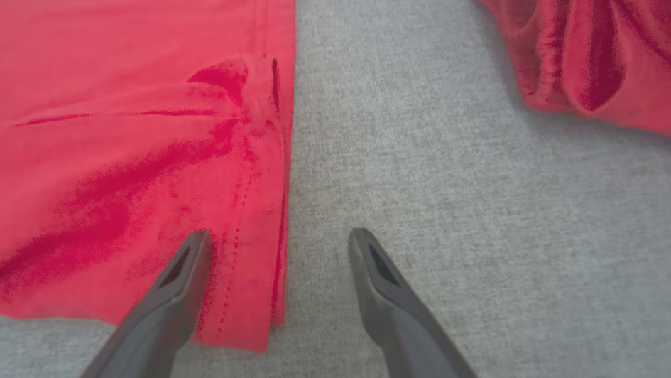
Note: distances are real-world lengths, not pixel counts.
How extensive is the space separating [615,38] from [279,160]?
0.10 metres

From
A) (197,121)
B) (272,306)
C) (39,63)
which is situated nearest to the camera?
(272,306)

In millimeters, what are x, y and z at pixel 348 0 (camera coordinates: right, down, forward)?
(5, -84, 168)

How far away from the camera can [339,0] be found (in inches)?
6.59

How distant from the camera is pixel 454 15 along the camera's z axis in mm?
164

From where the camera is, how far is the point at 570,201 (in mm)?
121

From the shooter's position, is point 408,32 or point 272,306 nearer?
point 272,306

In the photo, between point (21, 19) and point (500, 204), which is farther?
point (21, 19)

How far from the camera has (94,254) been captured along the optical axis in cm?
10.7

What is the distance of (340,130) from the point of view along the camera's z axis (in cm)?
13.1

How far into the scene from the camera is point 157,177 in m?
0.12

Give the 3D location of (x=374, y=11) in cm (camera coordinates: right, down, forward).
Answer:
(1.6, -7.6, 16.4)

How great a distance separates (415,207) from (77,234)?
0.11 metres

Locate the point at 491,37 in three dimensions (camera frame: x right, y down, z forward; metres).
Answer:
(0.062, -0.061, 0.157)

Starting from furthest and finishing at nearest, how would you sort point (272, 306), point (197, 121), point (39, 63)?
point (39, 63) > point (197, 121) > point (272, 306)

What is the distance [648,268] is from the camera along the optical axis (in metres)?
0.11

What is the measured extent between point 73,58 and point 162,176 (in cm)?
8.4

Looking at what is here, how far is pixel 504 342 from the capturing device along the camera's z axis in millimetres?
100

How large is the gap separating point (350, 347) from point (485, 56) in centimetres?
12.4

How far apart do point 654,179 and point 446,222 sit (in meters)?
0.07

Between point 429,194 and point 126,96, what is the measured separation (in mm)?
116

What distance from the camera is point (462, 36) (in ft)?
0.52

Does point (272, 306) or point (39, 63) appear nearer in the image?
point (272, 306)
